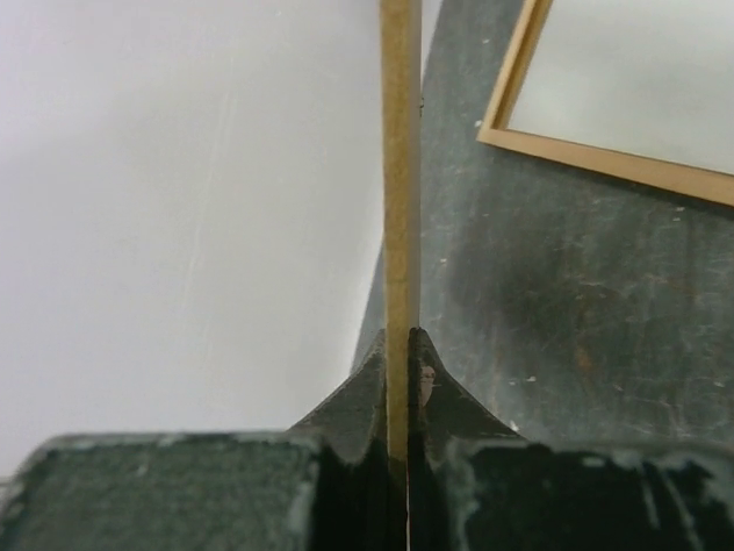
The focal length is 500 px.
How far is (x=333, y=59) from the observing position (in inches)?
25.68

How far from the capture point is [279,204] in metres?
0.666

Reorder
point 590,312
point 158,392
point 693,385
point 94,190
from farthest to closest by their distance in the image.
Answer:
point 158,392, point 94,190, point 590,312, point 693,385

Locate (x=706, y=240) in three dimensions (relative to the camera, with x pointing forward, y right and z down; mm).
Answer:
(316, 227, -24)

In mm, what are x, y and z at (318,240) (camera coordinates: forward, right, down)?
(698, -64, -48)

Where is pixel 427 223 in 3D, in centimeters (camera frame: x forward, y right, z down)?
(61.2, 7.6, -6.3)

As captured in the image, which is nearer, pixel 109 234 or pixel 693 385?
pixel 693 385

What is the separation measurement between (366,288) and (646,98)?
17.80 inches

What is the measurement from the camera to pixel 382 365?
0.361 ft

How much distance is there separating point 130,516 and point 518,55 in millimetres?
538

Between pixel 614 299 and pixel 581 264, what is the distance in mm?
44

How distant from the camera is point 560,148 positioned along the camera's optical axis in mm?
417

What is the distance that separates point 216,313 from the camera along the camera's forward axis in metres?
0.666

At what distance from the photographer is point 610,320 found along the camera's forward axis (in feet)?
1.217

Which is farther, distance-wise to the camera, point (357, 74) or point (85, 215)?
point (357, 74)

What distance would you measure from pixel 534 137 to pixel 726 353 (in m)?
0.244

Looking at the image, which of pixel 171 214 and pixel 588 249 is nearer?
pixel 588 249

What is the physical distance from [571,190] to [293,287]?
402mm

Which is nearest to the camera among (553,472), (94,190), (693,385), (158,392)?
(553,472)

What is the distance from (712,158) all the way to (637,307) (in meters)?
0.113

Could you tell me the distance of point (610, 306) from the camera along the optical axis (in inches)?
14.67

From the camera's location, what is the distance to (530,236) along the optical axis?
458mm

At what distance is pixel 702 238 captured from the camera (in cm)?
31.9
